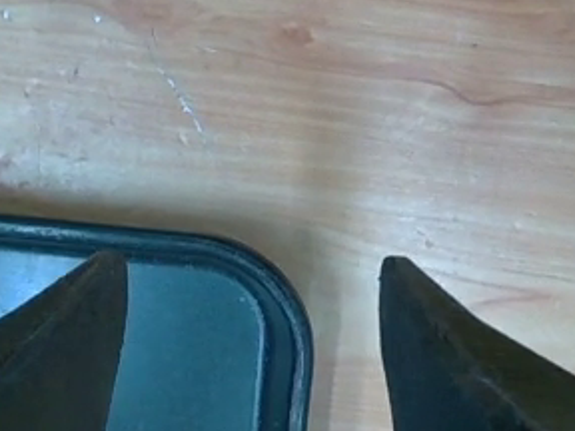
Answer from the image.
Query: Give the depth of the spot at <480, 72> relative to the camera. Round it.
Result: 24cm.
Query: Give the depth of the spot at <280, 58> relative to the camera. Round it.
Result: 24cm.
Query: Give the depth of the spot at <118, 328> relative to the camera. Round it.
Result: 15cm.
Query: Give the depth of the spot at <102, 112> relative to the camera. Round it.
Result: 25cm.
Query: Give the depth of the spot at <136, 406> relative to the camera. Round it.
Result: 27cm.
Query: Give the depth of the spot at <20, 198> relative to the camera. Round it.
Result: 25cm.
